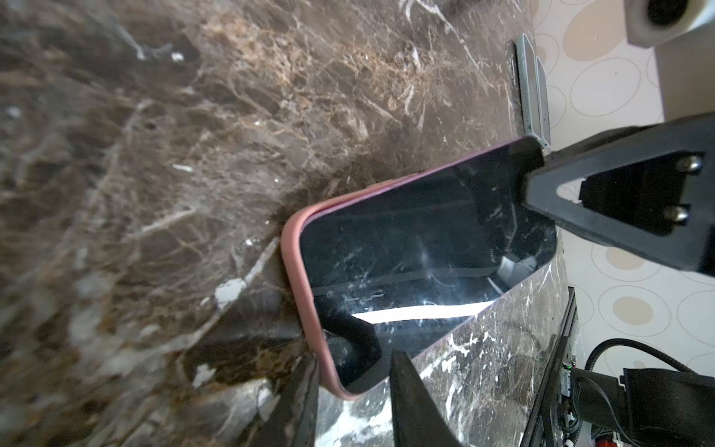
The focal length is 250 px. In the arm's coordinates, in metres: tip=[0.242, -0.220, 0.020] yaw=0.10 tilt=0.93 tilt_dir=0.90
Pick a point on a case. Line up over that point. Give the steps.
Case: at (294, 271)
Spot straight below the gripper: (350, 367)
Offset right in the picture ≈ -0.022 m
Offset up in the picture ≈ 0.034 m
Picture right, in the arm's axes = (cos(yaw), sin(yaw)) = (cos(0.10), sin(0.10)) = (0.995, 0.100)
Picture up, in the arm's axes = (-sin(yaw), cos(yaw)) = (-0.100, 0.995)
Move = offset right · picture right + offset up · picture up = -0.022 · (0.995, 0.100) + 0.034 · (-0.100, 0.995) = (-0.025, 0.032) m
New position = tip + move = (0.242, -0.220) + (-0.025, 0.032) = (0.217, -0.188) m
Distance to move = √((-0.025)² + 0.032²) = 0.041 m
Lined up already (within 0.02 m)? 0.041 ≥ 0.02, so no
